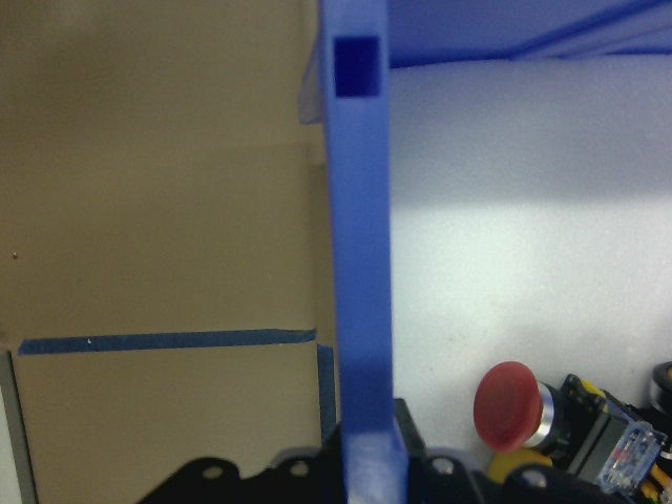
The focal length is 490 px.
(1) Find the depth of the point at [20, 132].
Solution: 28.1 centimeters
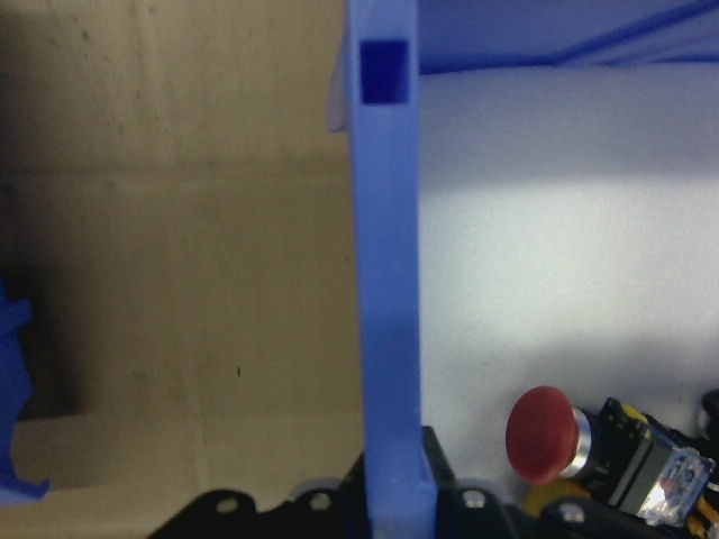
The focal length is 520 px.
(2) Find the depth of the point at [557, 346].
Solution: 30.7 centimeters
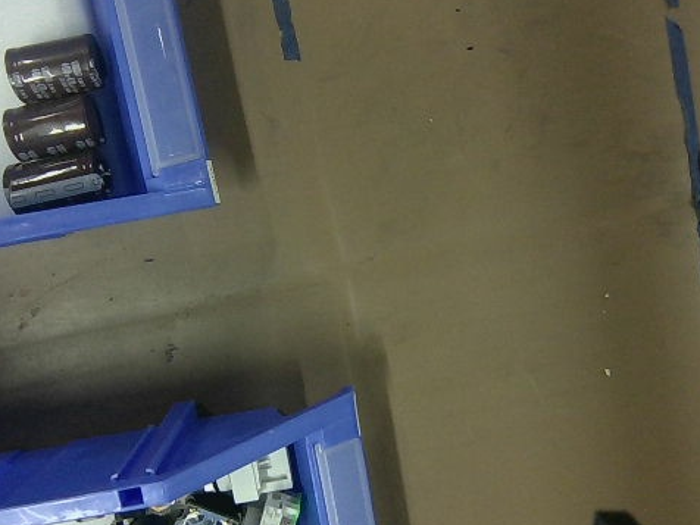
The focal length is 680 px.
(3) Find the depth of the point at [491, 312].
Solution: 44.0 centimeters
